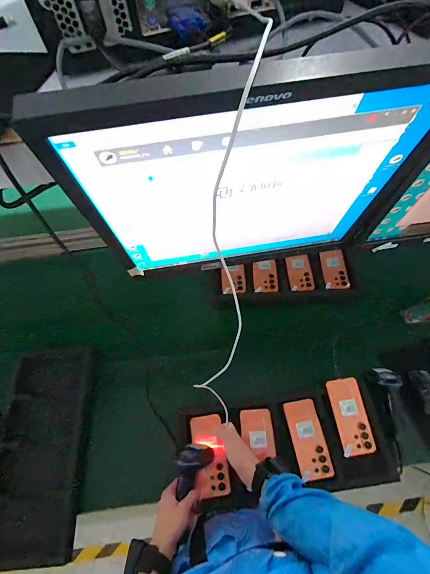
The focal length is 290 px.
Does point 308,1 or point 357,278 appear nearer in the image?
point 308,1

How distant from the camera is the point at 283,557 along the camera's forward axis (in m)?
0.412

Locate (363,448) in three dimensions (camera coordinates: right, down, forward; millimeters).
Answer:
(351, 380, 681)

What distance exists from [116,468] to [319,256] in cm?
87.7

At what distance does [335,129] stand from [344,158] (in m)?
0.070

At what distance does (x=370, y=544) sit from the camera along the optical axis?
1.140ft

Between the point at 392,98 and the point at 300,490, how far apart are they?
0.536 metres

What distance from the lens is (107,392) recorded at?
32.11 inches

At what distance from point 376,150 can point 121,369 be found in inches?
31.39

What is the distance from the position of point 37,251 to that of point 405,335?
134.0 cm

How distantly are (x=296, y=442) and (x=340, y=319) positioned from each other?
0.363m

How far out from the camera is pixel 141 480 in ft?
2.391

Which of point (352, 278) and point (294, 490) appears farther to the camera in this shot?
point (352, 278)

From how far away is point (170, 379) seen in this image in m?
0.849

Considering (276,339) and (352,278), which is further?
(352,278)

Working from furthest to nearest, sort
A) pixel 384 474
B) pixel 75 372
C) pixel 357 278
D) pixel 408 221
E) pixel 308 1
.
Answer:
pixel 357 278 > pixel 75 372 > pixel 384 474 > pixel 408 221 > pixel 308 1

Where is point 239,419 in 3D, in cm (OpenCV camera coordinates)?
(6.3, 33.5, 73.0)

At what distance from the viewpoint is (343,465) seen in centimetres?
67.2

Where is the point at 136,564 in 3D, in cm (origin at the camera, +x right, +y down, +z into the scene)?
(-13.6, 47.7, 49.6)

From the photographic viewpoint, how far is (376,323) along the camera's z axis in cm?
82.3

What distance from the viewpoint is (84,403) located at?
2.622 feet

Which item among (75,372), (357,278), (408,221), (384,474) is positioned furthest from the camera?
(357,278)

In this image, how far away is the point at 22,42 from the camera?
420mm
